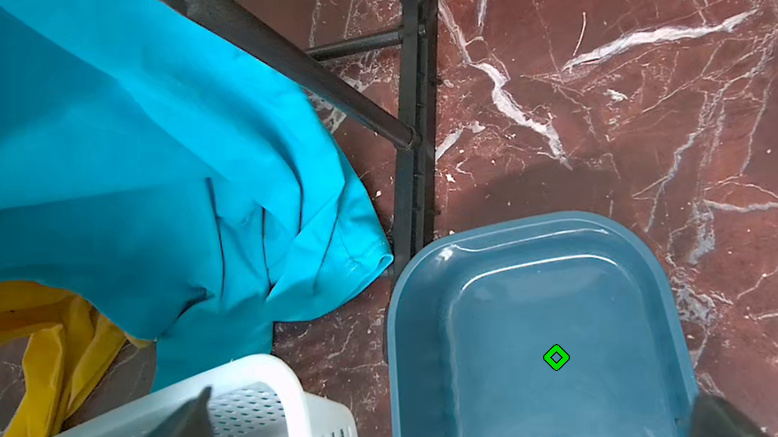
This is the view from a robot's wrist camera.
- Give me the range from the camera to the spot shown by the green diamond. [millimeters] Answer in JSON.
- {"result_mm": 313}
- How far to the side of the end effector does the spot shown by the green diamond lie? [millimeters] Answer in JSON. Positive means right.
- {"right_mm": 67}
